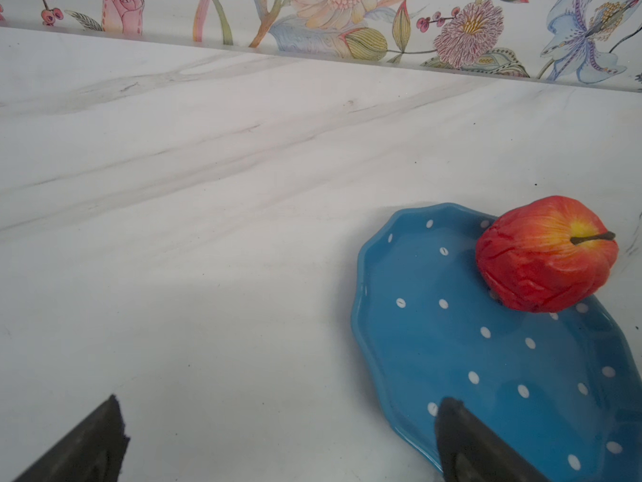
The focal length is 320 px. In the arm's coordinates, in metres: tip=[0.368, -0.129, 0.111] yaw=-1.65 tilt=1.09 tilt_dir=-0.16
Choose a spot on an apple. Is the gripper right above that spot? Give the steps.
Apple: at (546, 252)
Spot straight below the gripper: (253, 444)
Gap right in the image ≈ 0.163 m
Gap up in the image ≈ 0.087 m
Image right, in the arm's axes = (cos(yaw), sin(yaw)) = (cos(-1.65), sin(-1.65)) = (-0.079, -0.997)
Image up, in the arm's axes = (-sin(yaw), cos(yaw)) = (0.997, -0.079)
Move = gap right · image right + gap up · image up = 0.163 · (-0.079, -0.997) + 0.087 · (0.997, -0.079) = (0.074, -0.169) m
New position = tip + move = (0.368, -0.129) + (0.074, -0.169) = (0.442, -0.298) m
Distance to move = √(0.074² + (-0.169)²) = 0.184 m
Lined up (within 0.02 m)? 0.184 ≥ 0.02, so no
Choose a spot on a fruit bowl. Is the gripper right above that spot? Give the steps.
Fruit bowl: at (540, 373)
Spot straight below the gripper: (253, 444)
Gap right in the image ≈ 0.189 m
Gap up in the image ≈ 0.038 m
Image right, in the arm's axes = (cos(yaw), sin(yaw)) = (cos(-1.65), sin(-1.65)) = (-0.079, -0.997)
Image up, in the arm's axes = (-sin(yaw), cos(yaw)) = (0.997, -0.079)
Move = gap right · image right + gap up · image up = 0.189 · (-0.079, -0.997) + 0.038 · (0.997, -0.079) = (0.023, -0.191) m
New position = tip + move = (0.368, -0.129) + (0.023, -0.191) = (0.391, -0.320) m
Distance to move = √(0.023² + (-0.191)²) = 0.192 m
Lined up (within 0.02 m)? 0.192 ≥ 0.02, so no
